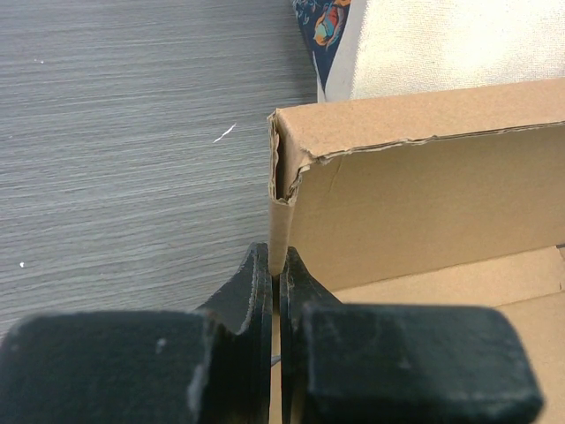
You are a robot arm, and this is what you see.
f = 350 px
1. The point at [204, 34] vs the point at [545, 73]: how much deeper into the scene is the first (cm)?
The point at [204, 34] is farther by 12.2cm.
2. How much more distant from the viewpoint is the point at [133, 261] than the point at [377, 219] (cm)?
By about 6.0cm.
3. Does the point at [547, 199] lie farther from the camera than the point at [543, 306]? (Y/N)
N
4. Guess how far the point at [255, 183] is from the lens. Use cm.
About 24.8cm.
